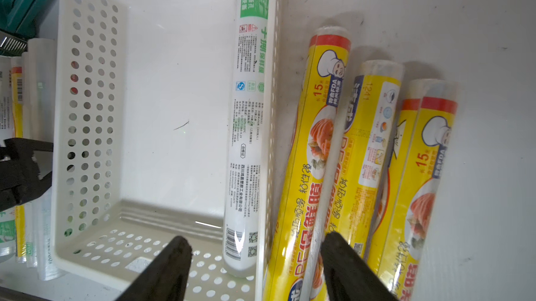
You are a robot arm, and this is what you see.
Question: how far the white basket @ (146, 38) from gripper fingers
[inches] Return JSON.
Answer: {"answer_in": 12.1}

